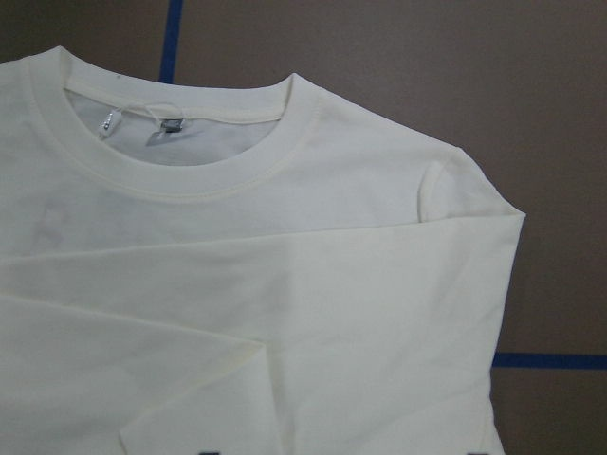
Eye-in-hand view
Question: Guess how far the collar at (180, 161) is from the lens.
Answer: 30.3 centimeters.

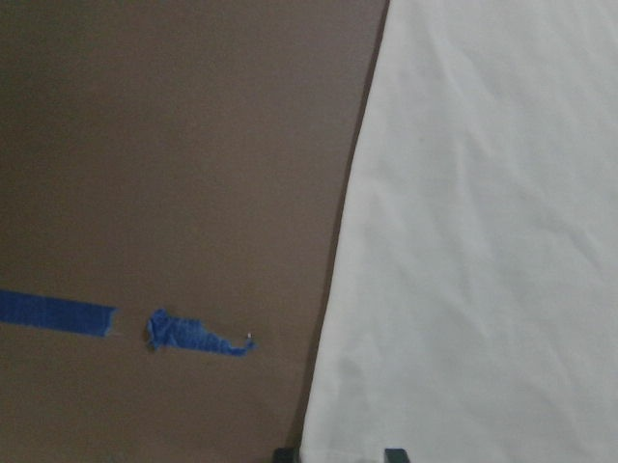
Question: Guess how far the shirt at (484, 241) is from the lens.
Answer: 18.1 centimeters.

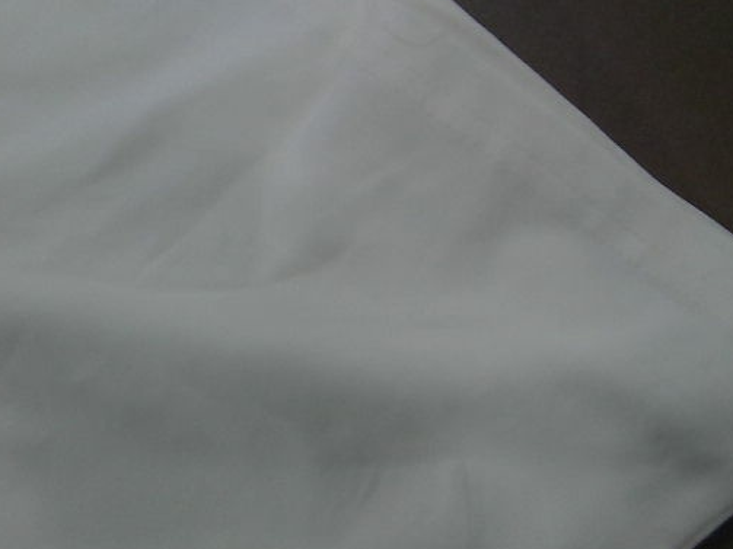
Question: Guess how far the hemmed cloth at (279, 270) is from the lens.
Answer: 18.8 centimeters.

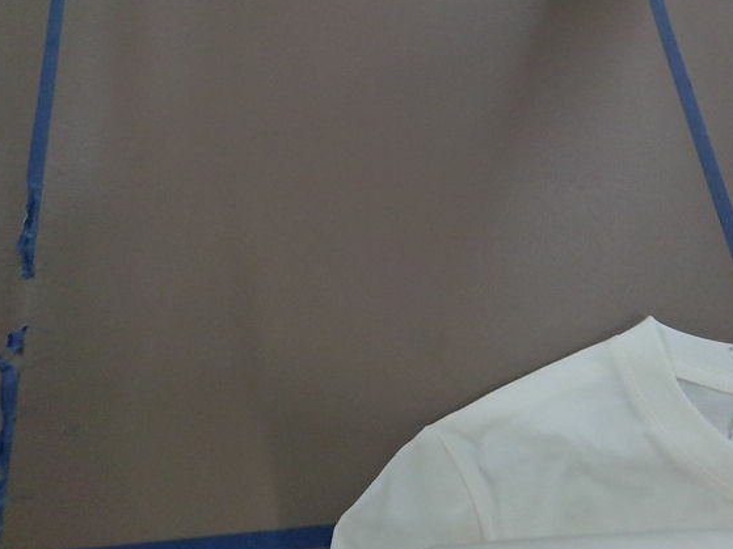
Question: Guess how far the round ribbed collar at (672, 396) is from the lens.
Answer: 30.6 centimeters.

